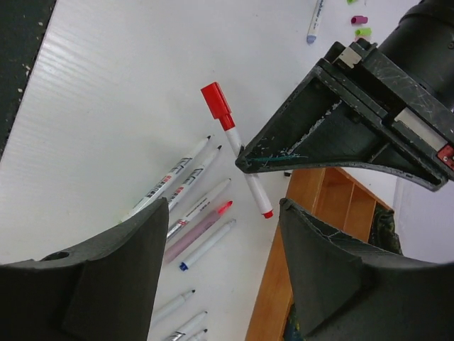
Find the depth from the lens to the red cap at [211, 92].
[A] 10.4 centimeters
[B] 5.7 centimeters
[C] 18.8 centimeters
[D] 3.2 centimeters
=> C
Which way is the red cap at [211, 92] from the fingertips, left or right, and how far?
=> left: 0.8 centimeters
